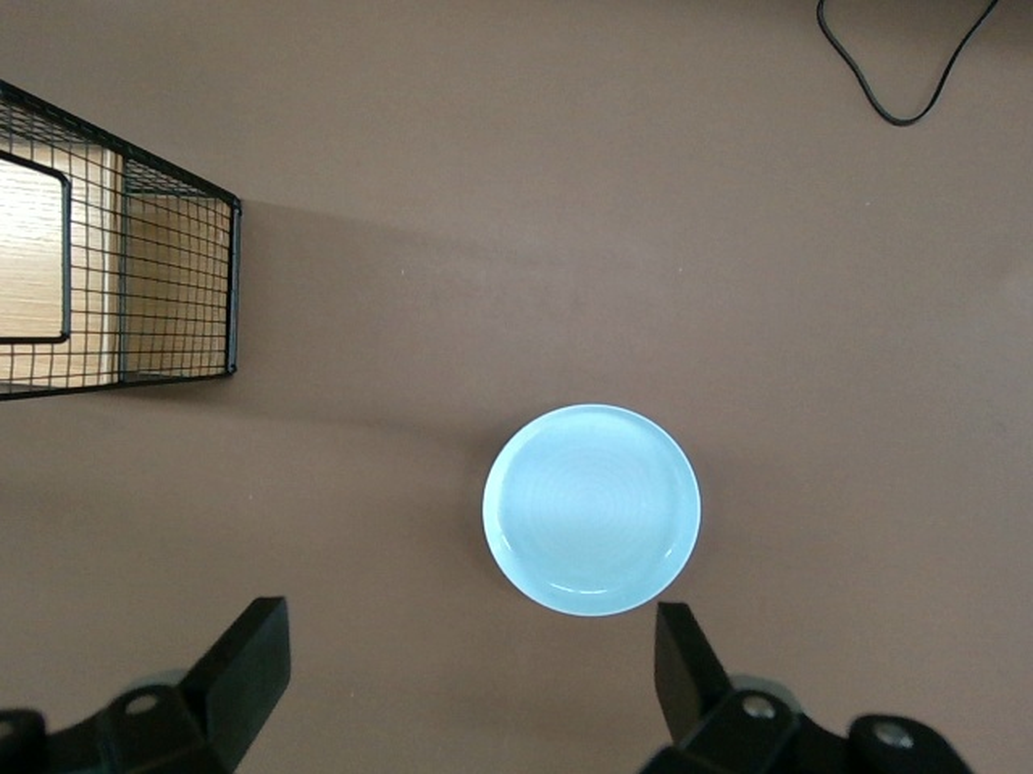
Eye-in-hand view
the plate width estimate (cm) = 18.4
